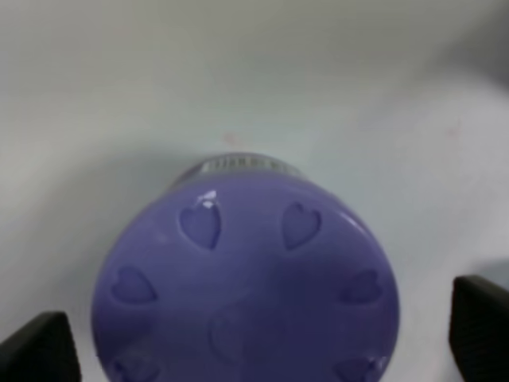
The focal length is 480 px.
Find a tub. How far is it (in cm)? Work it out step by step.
Location: (246, 278)
Edges: (101, 267), (390, 267)
Size in the image = 390 - 101 = 289 px
Physical size ~ 6.8 cm
Distance from the camera = focal length * physical size / size in the image = 480 * 6.8 / 289 = 11.3 cm
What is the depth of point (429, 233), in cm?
17.2
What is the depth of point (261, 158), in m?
0.15
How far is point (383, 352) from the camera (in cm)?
12.0
